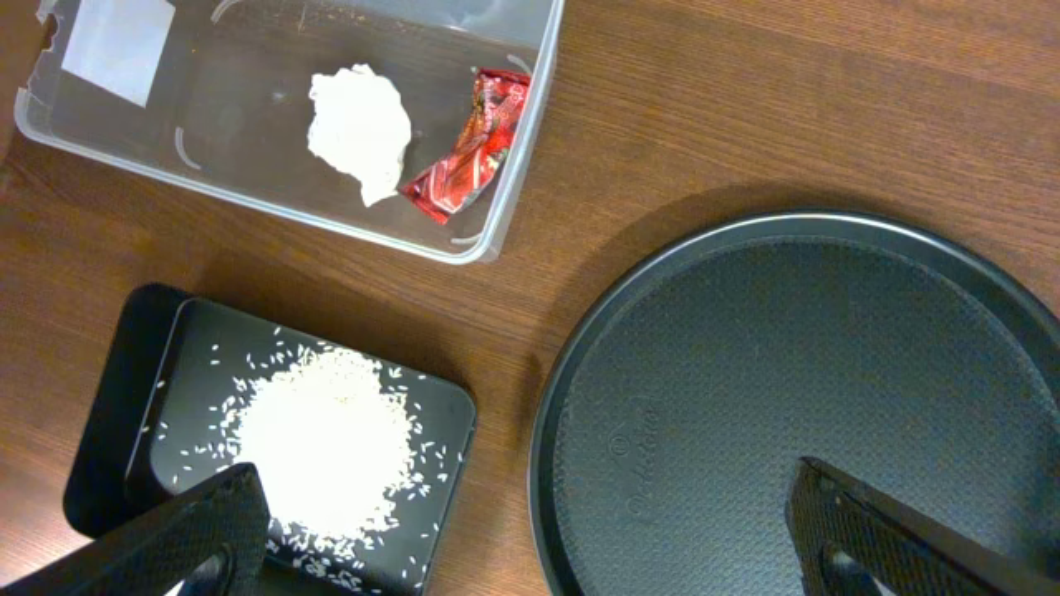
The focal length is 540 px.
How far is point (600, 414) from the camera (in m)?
0.380
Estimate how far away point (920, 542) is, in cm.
6.5
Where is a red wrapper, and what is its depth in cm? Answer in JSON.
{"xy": [451, 182], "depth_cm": 37.6}
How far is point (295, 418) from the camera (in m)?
0.405
